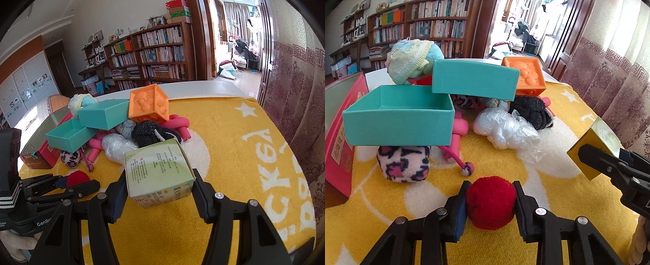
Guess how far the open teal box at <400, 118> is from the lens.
78 mm.

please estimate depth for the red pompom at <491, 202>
83 mm.

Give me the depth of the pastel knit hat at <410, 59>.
112 mm.

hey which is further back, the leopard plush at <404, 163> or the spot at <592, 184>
The spot at <592, 184>.

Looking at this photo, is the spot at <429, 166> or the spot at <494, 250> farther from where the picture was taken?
The spot at <429, 166>.

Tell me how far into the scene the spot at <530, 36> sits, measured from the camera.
3420 mm.

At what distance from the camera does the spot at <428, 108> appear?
157 mm.

